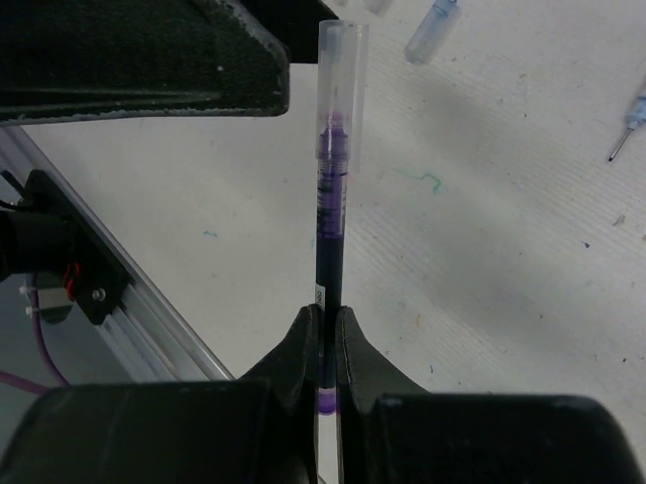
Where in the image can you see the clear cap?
(341,76)

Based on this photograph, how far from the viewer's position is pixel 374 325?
0.28 meters

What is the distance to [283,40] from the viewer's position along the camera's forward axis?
126 mm

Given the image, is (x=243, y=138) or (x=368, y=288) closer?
(x=368, y=288)

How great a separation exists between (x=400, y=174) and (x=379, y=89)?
0.06 metres

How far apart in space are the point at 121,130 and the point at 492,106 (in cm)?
35.2

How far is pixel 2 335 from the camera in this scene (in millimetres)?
497

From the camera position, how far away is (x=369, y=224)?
282mm

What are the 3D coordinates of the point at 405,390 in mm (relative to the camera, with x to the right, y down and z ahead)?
(14, 27, 76)

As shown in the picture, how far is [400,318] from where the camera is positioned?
27.4cm

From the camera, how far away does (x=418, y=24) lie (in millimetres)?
264

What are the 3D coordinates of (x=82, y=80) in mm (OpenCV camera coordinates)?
(-48, -32, 75)

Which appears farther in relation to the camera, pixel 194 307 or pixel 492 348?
pixel 194 307

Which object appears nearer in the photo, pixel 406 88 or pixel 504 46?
pixel 504 46

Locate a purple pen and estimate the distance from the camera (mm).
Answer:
(330, 242), 131 mm

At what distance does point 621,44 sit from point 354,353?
0.777ft

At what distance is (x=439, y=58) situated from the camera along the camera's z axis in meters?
0.26

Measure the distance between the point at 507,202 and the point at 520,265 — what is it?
39 mm

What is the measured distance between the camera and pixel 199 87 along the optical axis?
0.247 ft
